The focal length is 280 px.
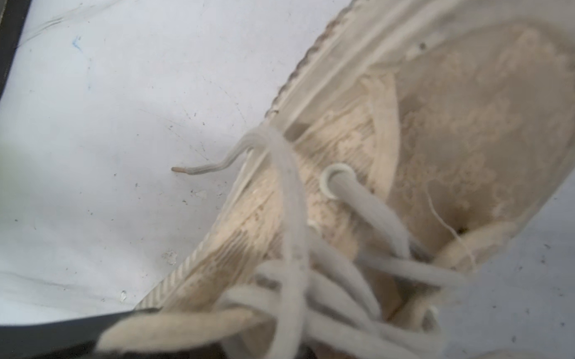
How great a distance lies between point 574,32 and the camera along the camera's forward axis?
7.4 cm

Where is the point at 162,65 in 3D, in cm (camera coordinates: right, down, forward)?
(-10.0, -8.4, 21.5)

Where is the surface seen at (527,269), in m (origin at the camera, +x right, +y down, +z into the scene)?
(0.106, 0.039, 0.141)

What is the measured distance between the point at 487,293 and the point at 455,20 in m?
0.121

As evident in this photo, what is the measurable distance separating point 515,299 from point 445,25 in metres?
0.125

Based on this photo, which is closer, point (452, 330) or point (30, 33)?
point (452, 330)

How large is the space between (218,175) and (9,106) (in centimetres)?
26.4

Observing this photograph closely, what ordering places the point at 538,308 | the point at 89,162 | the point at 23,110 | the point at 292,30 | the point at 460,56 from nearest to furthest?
the point at 460,56 → the point at 538,308 → the point at 292,30 → the point at 89,162 → the point at 23,110

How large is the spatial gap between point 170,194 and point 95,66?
14.3 cm

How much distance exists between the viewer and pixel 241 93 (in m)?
0.193

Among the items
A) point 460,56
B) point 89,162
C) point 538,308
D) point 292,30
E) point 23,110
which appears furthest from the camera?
point 23,110

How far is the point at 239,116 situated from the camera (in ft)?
0.623

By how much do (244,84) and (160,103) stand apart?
0.071 m

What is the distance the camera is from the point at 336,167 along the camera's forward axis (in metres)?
0.075

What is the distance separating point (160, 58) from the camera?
217mm

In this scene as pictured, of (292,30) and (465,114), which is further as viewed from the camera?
(292,30)

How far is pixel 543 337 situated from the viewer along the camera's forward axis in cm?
13.5

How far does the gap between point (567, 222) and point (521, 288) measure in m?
0.033

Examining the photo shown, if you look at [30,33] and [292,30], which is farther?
[30,33]

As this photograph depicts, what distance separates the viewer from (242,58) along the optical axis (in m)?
0.198

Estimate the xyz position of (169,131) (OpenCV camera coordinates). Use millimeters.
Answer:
(-90, -34, 202)

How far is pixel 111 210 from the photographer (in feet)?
0.660

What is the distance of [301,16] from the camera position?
0.193 meters
